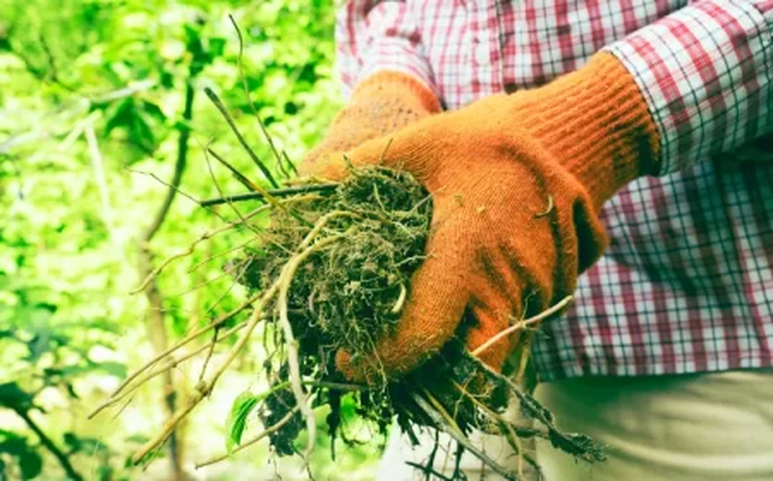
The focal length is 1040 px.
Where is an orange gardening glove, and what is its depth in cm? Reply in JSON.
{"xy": [507, 205], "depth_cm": 55.0}
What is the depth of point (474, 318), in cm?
54.8
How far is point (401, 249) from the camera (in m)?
0.541
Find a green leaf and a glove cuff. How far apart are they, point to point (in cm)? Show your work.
Green leaf: pixel (239, 418), depth ≈ 55.6 cm
Glove cuff: pixel (595, 126), depth ≈ 57.6 cm
Gap in the image plane ≈ 25.1 cm
Depth gap = 57.6 - 55.6 = 2.0 cm
Distance = sqrt(gap in the image plane^2 + depth gap^2) = sqrt(25.1^2 + 2.0^2) = 25.2 cm
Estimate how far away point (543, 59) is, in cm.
67.1
